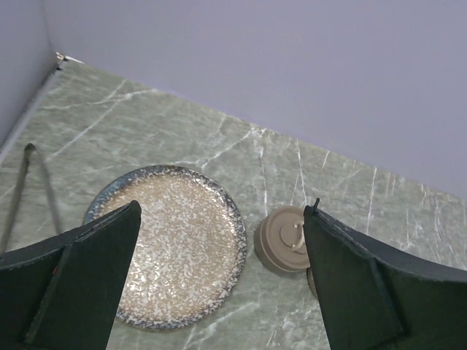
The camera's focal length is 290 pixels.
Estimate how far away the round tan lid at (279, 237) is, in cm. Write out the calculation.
Physical span ≈ 10.9 cm
Edges: (276, 209), (284, 271)
Apparent span = √((284 - 276)² + (271 - 209)²) = 63 px
Depth = focal length · physical span / apparent span = 290 · 10.9 / 63 = 50.2 cm
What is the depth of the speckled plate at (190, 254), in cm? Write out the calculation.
Physical span ≈ 27.0 cm
Edges: (145, 168), (197, 320)
Apparent span = √((197 - 145)² + (320 - 168)²) = 161 px
Depth = focal length · physical span / apparent span = 290 · 27.0 / 161 = 48.6 cm
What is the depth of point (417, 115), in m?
0.604
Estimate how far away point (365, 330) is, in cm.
8.0
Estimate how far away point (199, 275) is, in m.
0.475
